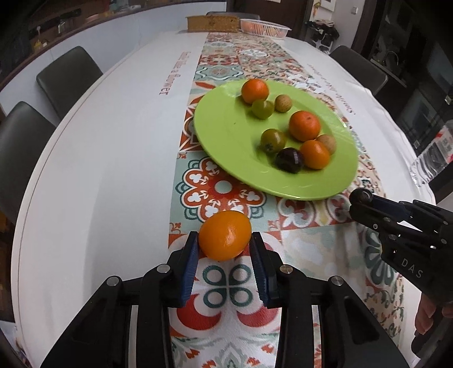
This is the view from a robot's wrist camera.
The orange tomato at pixel [224, 235] — how wide is it in reality? Measure in cm. Round it.
Answer:
4
From where this photo was taken, how far away is the orange tomato at pixel [224, 235]? Measure in cm. Round it.
Answer:
10
The green plate at pixel [228, 132] is how far from the patterned runner at pixel [225, 327]? Measure in cm. Round it.
Answer:
20
Compute the depth of the green plate in camera coordinates. Measure in cm. Round it.
Answer:
19
Checking: how far is the patterned runner from my camera right now? Measure in cm. Round it.
Answer:
11
